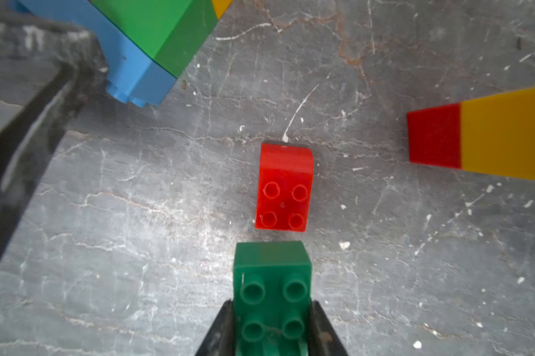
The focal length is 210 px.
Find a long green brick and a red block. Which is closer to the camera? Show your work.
Long green brick: pixel (272, 266), depth: about 8.2 cm
Red block: pixel (287, 162), depth: about 12.0 cm
Comparison: 8.2 < 12.0
Answer: long green brick
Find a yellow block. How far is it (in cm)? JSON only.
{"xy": [525, 130], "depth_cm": 7.9}
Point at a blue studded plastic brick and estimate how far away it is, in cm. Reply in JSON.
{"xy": [141, 82], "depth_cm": 9.9}
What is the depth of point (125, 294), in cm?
14.9
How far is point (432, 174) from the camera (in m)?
0.15
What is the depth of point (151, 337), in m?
0.16
